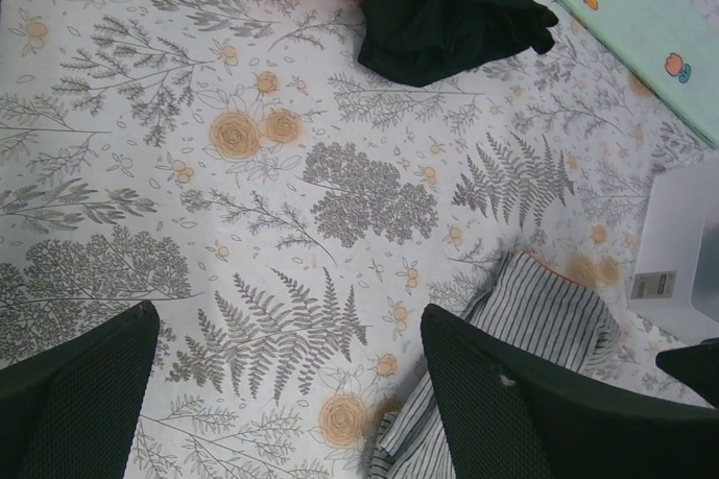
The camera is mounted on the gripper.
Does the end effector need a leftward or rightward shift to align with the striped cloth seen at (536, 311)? right
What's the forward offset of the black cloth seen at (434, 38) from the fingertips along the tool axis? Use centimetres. 29.3 cm
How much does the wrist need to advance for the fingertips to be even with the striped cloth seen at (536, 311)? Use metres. 0.135 m
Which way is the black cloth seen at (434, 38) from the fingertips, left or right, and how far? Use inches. right: 4.5 in
